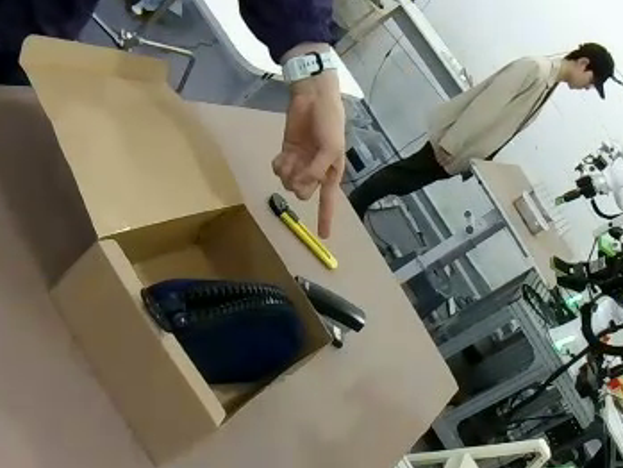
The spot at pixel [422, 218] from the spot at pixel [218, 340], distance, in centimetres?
383.2
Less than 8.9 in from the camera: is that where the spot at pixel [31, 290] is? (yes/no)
No
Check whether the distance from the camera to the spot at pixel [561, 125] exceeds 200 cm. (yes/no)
Yes
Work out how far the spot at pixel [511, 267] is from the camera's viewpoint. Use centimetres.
407.6
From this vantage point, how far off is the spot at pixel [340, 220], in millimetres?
1109
